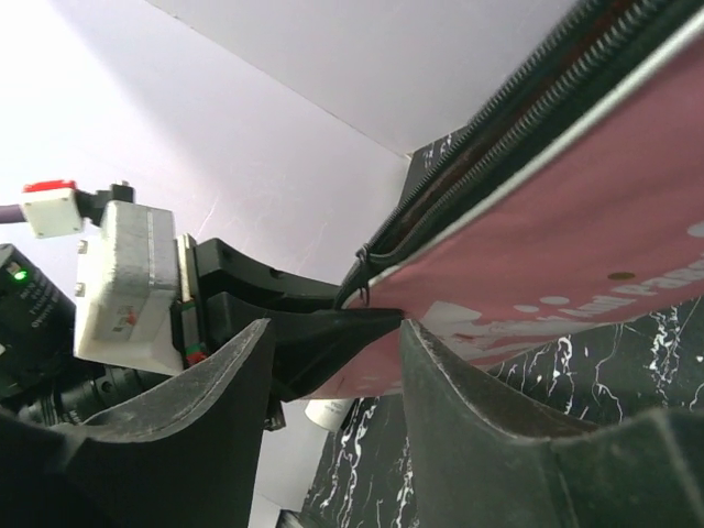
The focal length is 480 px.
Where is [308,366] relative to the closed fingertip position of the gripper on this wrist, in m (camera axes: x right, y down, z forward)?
(-0.019, 0.034, 0.109)

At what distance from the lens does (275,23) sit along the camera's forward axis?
79.6cm

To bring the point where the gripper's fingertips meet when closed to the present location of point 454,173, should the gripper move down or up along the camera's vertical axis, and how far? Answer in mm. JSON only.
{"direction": "up", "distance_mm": 51}

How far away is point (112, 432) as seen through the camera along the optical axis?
0.207ft

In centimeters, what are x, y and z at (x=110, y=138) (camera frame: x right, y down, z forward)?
(-39.4, -20.5, 76.3)

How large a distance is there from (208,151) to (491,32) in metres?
0.497

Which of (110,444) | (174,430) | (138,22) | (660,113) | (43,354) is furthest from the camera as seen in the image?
(138,22)

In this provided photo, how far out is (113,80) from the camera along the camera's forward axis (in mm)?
776

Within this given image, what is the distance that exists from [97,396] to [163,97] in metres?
0.713

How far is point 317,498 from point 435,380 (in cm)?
77.3

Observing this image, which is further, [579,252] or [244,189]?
[244,189]

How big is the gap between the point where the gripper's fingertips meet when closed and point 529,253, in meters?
0.088

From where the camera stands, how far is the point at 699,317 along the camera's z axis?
1.342 ft

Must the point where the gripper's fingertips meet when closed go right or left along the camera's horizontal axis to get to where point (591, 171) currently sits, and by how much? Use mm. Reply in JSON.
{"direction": "right", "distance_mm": 74}

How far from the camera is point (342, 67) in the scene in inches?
33.22

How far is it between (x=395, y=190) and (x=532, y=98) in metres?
0.918

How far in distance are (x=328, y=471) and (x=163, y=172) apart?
0.573m

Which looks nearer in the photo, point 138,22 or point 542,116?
point 542,116

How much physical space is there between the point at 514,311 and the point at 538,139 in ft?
0.460

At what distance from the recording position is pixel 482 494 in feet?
0.207

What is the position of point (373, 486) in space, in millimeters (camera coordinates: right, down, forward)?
(30, 317, 671)

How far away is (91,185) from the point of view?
29.23 inches

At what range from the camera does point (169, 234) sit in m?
0.185

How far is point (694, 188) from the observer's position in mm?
144

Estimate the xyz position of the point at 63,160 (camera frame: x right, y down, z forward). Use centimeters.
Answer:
(-45.1, -16.2, 72.6)

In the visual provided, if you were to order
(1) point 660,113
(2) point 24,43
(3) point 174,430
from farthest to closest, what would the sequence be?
(2) point 24,43, (1) point 660,113, (3) point 174,430

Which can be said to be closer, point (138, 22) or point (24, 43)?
point (24, 43)
